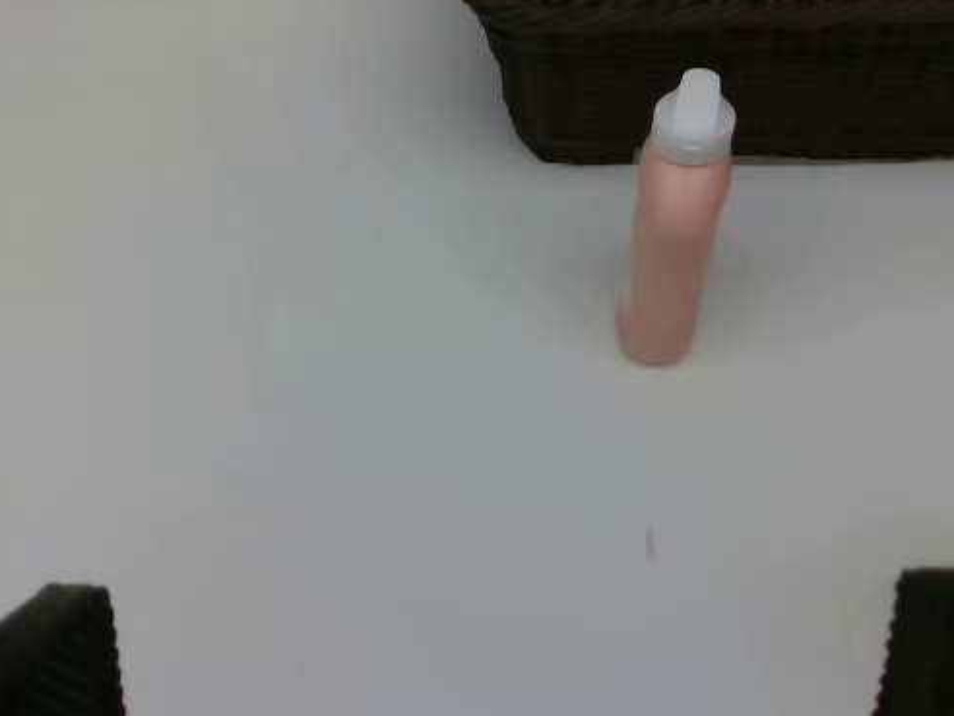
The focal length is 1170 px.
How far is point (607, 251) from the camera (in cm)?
51.0
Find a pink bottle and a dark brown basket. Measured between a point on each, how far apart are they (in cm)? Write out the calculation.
Pink bottle: at (685, 156), depth ≈ 39.2 cm
Dark brown basket: at (879, 4), depth ≈ 45.6 cm
Offset in the image plane ≈ 10.9 cm
Depth offset = 45.6 − 39.2 = 6.4 cm
Total distance = √(offset in the image plane² + depth offset²) = √(10.9² + 6.4²) = 12.6 cm
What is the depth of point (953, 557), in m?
0.411
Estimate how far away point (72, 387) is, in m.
0.459
